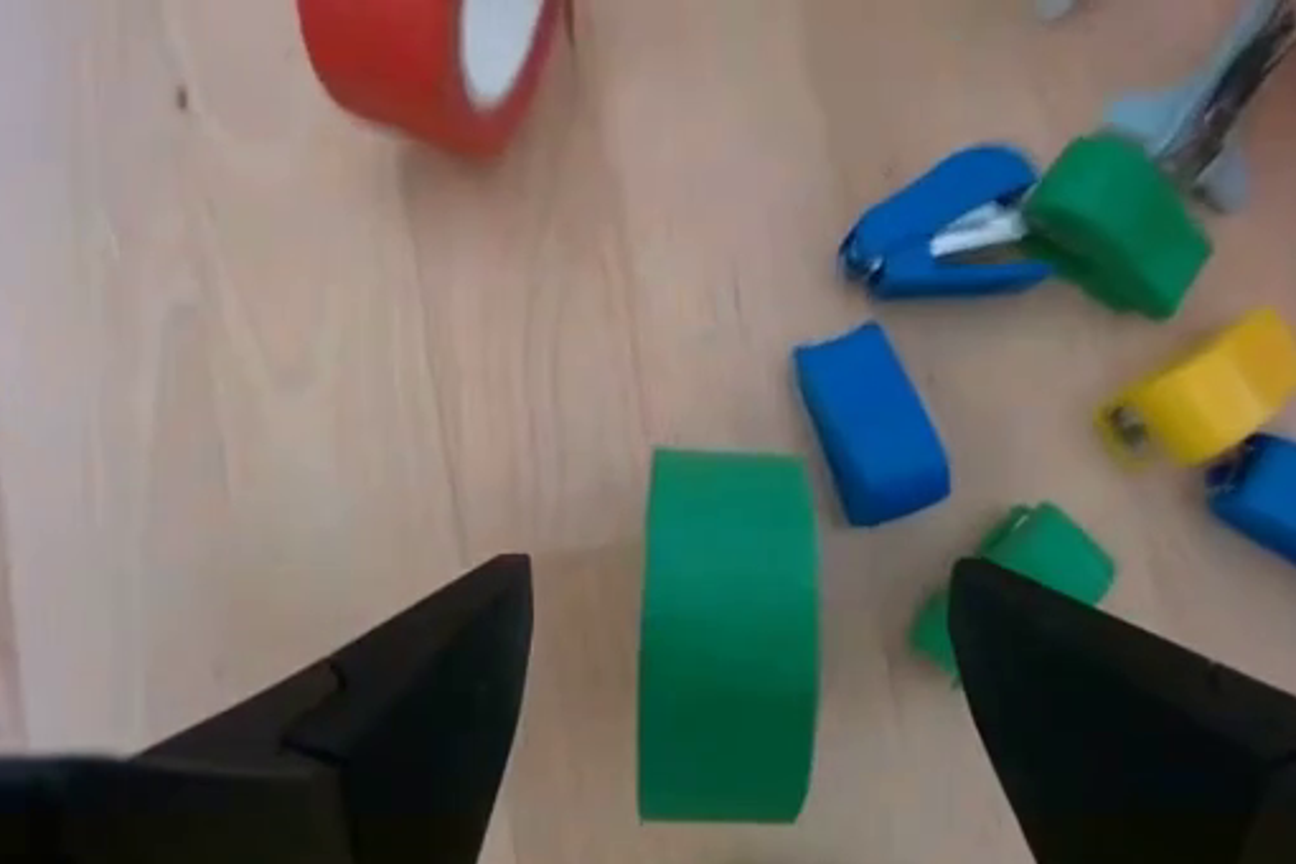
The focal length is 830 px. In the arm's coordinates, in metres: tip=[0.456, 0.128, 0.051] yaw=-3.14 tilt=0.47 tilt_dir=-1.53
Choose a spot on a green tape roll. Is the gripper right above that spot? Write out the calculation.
Green tape roll: pixel (728, 667)
Spot straight below the gripper: (751, 595)
Error right in the picture ≈ -0.004 m
Error up in the picture ≈ -0.010 m
Picture right, in the arm's axes = (cos(yaw), sin(yaw)) = (cos(-3.14), sin(-3.14)) = (-1.000, -0.002)
Picture up, in the arm's axes = (-sin(yaw), cos(yaw)) = (0.002, -1.000)
Move = error right × picture right + error up × picture up = -0.004 × (-1.000, -0.002) + (-0.010) × (0.002, -1.000) = (0.004, 0.010) m
New position = tip + move = (0.456, 0.128) + (0.004, 0.010) = (0.460, 0.138) m
Length of the move = √(0.004² + 0.010²) = 0.011 m
Lined up (within 0.02 m)? 0.011 < 0.02, so yes
